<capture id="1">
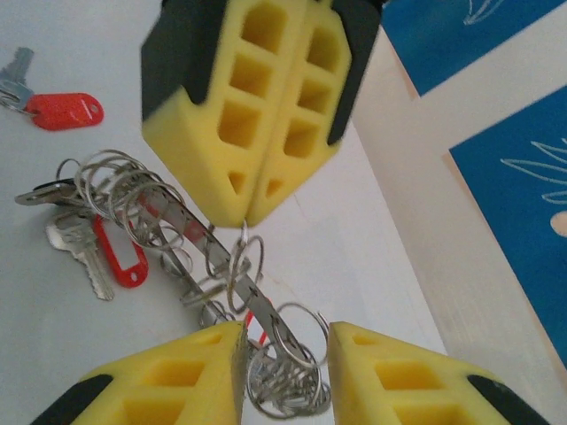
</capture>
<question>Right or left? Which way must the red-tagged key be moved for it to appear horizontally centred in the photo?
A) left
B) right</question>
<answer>B) right</answer>
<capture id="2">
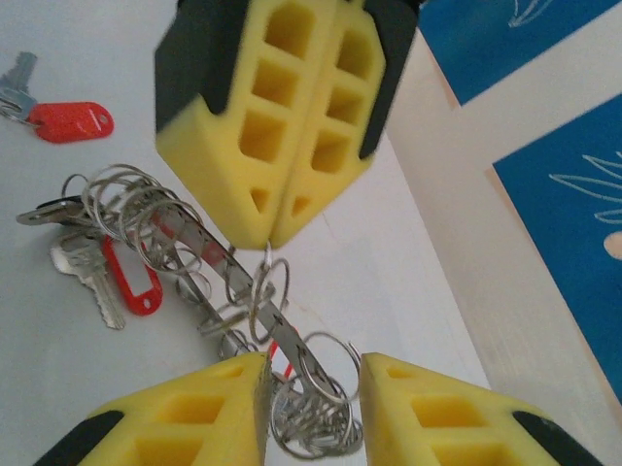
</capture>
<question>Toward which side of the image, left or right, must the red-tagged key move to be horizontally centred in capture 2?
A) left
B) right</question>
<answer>B) right</answer>
